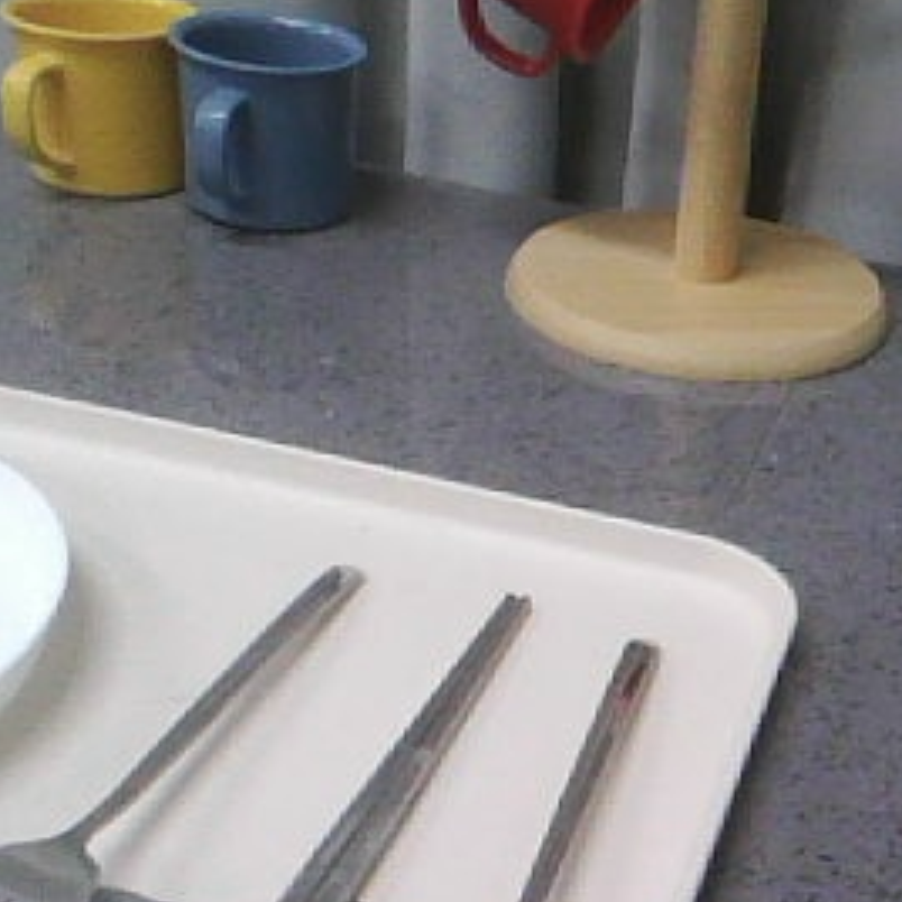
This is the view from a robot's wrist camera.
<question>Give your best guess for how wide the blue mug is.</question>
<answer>About 2.7 in</answer>
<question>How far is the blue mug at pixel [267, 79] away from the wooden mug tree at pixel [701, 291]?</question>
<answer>About 7.2 in</answer>
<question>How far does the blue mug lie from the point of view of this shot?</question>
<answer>About 24.7 in</answer>
